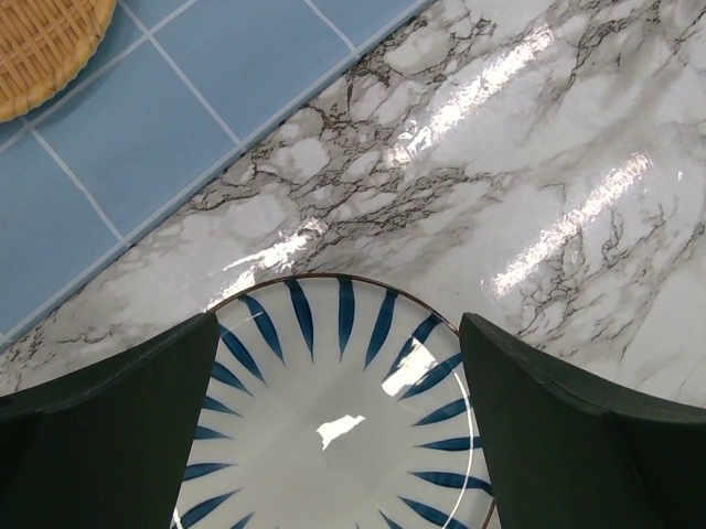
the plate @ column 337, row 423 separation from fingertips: 120mm.
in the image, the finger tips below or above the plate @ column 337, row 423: Above.
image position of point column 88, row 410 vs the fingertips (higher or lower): Lower.
